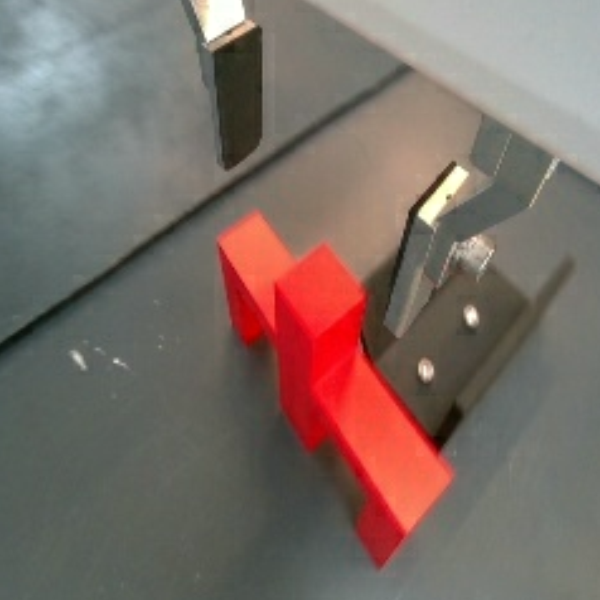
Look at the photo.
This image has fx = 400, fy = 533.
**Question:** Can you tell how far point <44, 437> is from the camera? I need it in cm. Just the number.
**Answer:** 24.7

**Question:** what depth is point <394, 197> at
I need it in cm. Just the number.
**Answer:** 35.1

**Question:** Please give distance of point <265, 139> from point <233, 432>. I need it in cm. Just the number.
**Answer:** 20.6

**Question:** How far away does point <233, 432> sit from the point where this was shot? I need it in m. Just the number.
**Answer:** 0.252

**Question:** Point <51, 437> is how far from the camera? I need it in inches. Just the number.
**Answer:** 9.7

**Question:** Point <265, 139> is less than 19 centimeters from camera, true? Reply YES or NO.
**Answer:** NO

